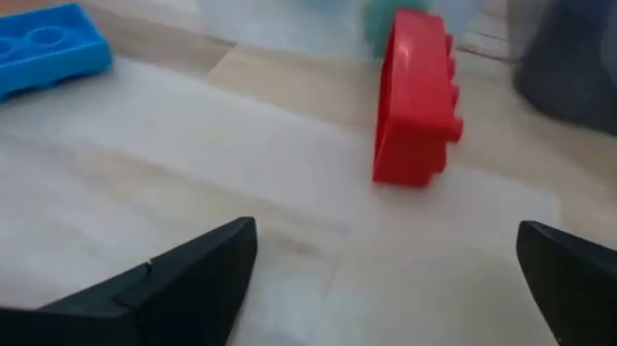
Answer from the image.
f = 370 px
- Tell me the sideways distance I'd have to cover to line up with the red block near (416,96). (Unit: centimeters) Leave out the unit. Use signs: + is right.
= 0.8
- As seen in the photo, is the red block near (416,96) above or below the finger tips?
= above
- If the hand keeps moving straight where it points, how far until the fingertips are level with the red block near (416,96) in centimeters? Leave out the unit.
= 1.6
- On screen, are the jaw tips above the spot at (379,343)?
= yes
